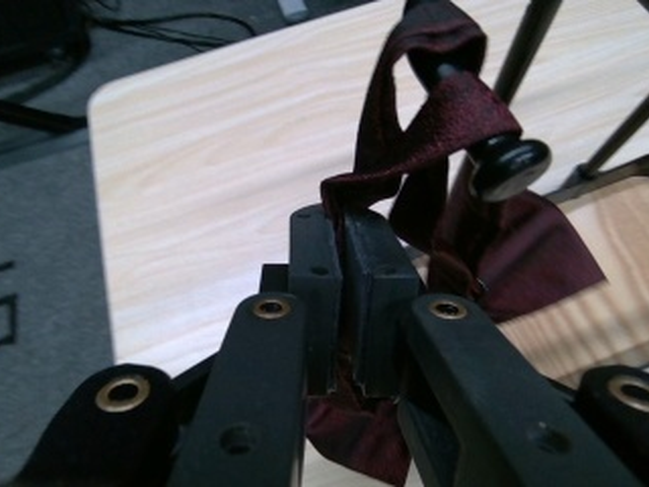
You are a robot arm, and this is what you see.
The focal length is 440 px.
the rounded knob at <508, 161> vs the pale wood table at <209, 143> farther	The pale wood table.
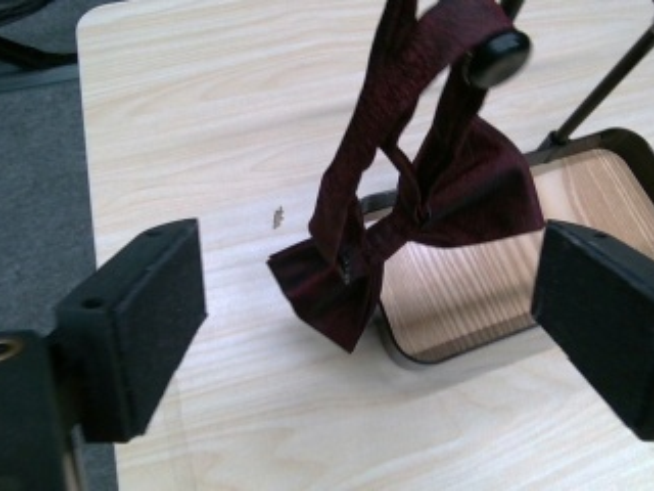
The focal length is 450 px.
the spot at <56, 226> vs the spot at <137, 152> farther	The spot at <56, 226>.
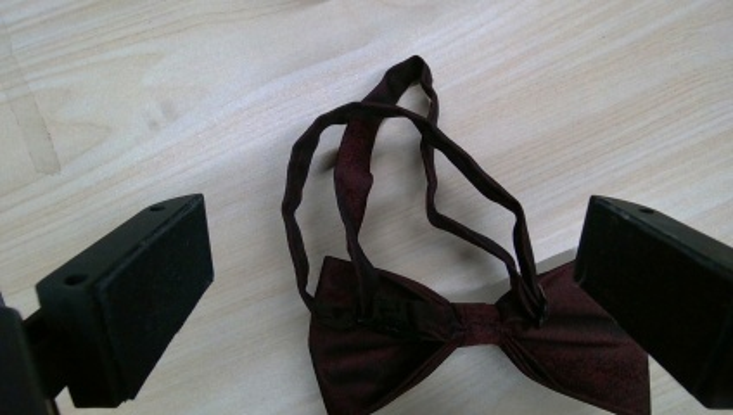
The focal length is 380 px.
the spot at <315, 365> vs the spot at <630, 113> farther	The spot at <630, 113>.
